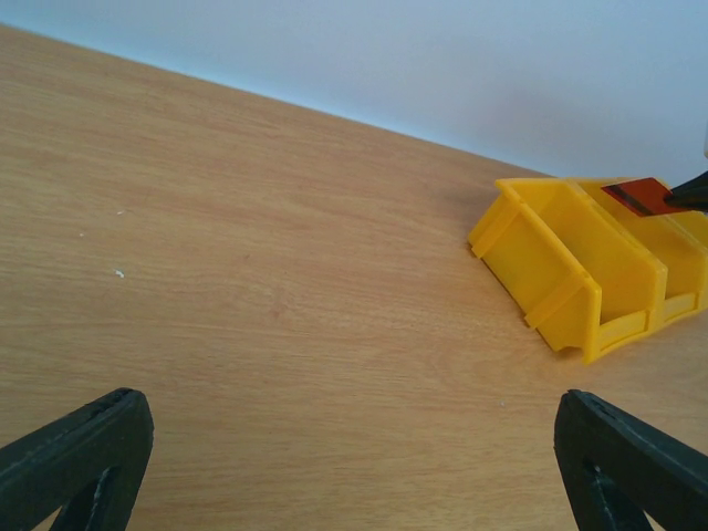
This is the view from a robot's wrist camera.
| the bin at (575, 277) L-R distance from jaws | 18.2 centimeters to the right. |
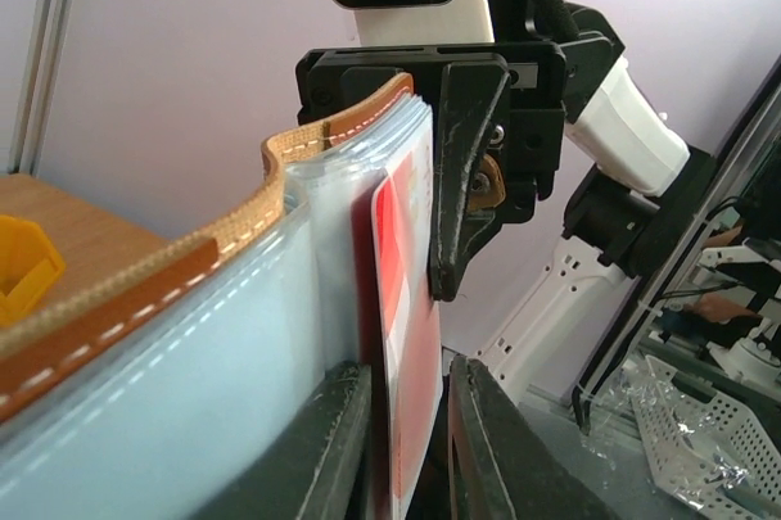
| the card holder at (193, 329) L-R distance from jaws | 2.1 centimeters to the left. |
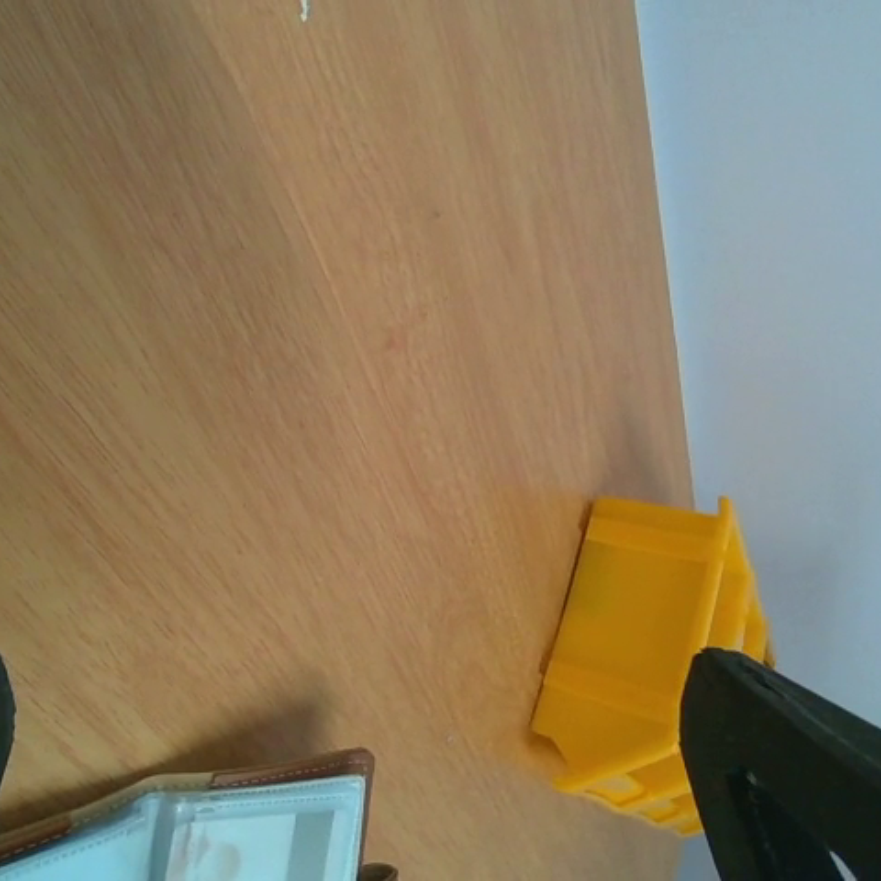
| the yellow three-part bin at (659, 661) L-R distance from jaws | 16.3 centimeters to the right. |
